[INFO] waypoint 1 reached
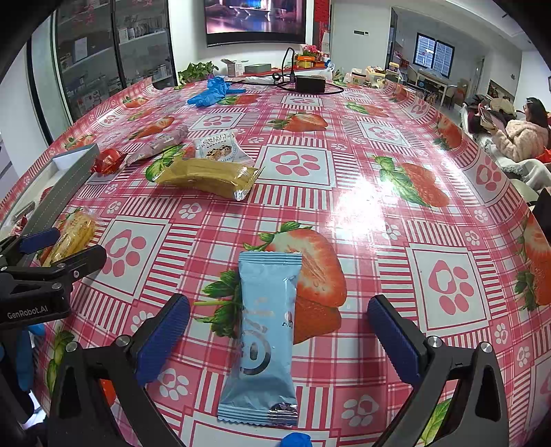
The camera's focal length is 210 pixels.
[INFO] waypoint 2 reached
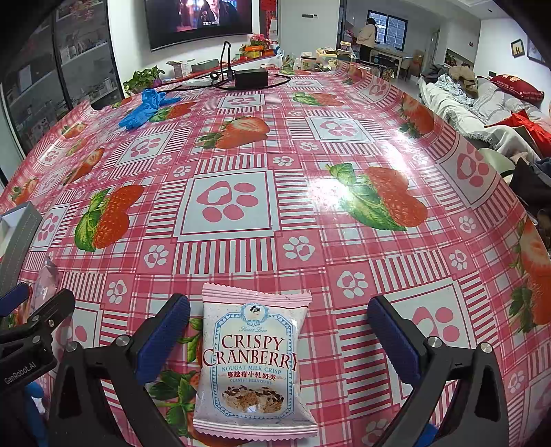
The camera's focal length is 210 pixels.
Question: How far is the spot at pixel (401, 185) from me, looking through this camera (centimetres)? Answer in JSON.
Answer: {"value_cm": 16.7}

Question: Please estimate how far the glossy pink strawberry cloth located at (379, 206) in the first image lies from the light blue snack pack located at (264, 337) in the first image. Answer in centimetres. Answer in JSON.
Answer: {"value_cm": 13.3}

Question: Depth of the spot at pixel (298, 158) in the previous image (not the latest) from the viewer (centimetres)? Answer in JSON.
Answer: {"value_cm": 19.7}

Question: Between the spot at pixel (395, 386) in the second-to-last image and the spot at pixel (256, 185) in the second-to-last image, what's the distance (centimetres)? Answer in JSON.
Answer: {"value_cm": 17.3}

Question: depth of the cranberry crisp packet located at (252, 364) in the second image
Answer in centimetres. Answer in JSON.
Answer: {"value_cm": 7.6}

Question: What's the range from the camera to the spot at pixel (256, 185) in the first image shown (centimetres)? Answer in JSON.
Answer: {"value_cm": 17.2}

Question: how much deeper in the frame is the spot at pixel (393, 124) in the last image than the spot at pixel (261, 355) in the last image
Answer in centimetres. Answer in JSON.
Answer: {"value_cm": 15.2}

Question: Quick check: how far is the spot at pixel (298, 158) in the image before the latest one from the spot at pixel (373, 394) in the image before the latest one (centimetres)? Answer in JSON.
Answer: {"value_cm": 19.9}

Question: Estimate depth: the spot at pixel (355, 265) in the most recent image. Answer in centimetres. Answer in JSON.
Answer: {"value_cm": 12.3}

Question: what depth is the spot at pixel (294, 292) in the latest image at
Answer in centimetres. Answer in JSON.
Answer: {"value_cm": 11.4}

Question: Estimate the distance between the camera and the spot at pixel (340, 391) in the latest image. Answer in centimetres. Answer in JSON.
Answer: {"value_cm": 8.2}

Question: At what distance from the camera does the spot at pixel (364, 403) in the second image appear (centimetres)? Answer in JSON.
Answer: {"value_cm": 7.6}

